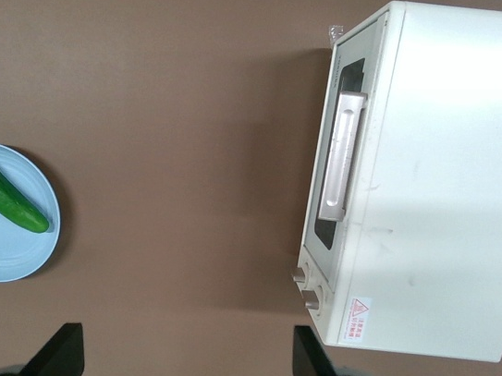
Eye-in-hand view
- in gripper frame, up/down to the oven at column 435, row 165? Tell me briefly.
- About 6.5 centimetres up.
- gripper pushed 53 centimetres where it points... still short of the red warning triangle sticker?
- no
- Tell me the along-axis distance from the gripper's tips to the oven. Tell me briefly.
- Approx. 20.2 centimetres.
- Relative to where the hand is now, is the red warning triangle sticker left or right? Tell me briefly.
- Looks like right.
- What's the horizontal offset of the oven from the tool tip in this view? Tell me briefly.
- 22.2 centimetres to the right or so.
